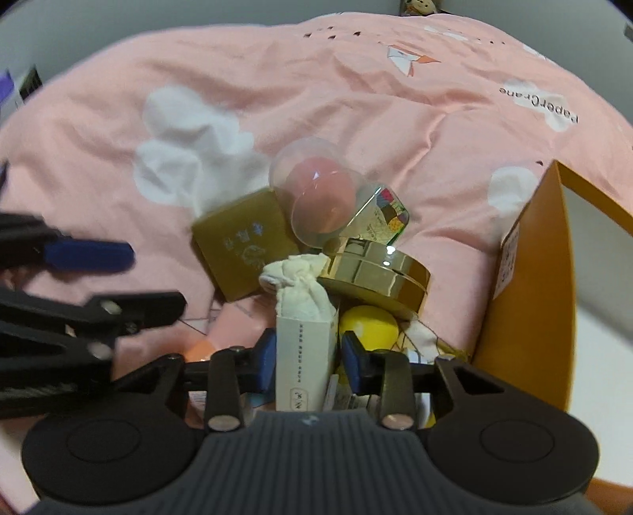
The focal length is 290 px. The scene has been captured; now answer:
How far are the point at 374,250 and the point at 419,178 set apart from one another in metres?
0.138

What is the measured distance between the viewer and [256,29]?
250 mm

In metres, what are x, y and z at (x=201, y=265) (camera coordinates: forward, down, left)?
(0.191, -0.001, 0.074)

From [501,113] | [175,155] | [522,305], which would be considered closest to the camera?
[522,305]

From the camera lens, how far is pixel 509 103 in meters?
0.372

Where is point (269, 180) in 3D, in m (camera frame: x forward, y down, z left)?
(0.211, -0.064, 0.031)

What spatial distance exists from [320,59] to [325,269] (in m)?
0.254

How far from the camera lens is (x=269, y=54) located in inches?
9.39

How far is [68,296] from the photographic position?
0.127 metres

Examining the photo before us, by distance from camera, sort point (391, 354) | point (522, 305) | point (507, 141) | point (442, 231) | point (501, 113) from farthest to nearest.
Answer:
point (501, 113) → point (507, 141) → point (442, 231) → point (522, 305) → point (391, 354)

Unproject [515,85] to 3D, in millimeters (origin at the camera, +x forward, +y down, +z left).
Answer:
(393, -354, -396)

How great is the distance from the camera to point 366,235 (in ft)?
0.733

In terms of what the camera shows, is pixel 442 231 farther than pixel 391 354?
Yes

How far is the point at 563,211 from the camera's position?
0.415ft

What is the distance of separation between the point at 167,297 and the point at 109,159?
0.403 feet

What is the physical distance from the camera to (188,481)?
3.8cm

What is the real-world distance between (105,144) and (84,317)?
15.0cm

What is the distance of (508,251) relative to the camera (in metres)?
0.215

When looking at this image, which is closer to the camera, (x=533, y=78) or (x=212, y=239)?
(x=212, y=239)

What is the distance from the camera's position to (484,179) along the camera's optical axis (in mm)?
242

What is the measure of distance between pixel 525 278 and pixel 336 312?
128 millimetres

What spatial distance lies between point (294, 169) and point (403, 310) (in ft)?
0.385
